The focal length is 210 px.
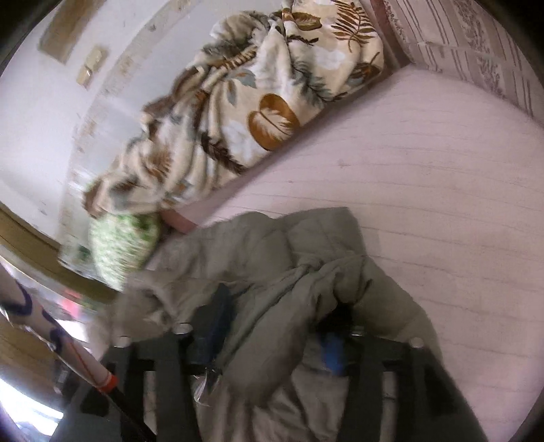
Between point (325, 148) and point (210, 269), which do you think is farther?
point (325, 148)

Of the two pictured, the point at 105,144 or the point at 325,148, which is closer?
the point at 325,148

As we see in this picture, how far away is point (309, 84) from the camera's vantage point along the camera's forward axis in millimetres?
332

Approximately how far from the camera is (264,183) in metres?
0.449

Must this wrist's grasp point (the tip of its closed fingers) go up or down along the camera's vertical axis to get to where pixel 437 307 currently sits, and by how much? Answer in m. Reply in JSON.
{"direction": "down", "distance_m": 0.036}

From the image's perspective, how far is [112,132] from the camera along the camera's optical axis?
1.956ft

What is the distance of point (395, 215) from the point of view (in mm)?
223

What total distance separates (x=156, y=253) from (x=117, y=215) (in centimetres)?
22.1

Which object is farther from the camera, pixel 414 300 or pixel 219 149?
pixel 219 149

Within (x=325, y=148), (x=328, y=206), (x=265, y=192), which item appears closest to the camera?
(x=328, y=206)

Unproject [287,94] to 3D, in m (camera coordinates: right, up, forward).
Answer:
(0.036, 0.282, 0.349)

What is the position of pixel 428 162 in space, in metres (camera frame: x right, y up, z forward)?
(0.219, 0.099, 0.212)

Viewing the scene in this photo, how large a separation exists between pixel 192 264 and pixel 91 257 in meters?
1.107

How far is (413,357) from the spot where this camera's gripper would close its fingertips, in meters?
0.093

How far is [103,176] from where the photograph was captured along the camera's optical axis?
0.641 m

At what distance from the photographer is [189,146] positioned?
0.459 meters

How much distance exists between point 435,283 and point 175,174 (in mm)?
571

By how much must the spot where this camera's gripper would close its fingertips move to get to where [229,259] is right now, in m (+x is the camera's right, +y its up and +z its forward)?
(-0.044, 0.009, 0.094)

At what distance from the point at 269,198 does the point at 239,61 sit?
1.260ft

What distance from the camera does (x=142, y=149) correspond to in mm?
525

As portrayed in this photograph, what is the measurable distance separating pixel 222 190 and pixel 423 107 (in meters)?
0.507

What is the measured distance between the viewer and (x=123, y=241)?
1.777ft

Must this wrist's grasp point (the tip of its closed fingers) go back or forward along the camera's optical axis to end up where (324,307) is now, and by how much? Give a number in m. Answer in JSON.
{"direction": "back", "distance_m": 0.034}

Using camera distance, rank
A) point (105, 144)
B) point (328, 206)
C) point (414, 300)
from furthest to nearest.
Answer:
1. point (105, 144)
2. point (328, 206)
3. point (414, 300)

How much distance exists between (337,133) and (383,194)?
189mm

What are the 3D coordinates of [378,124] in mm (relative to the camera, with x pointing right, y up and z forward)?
(198, 198, 301)

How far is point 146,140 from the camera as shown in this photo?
53.8 centimetres
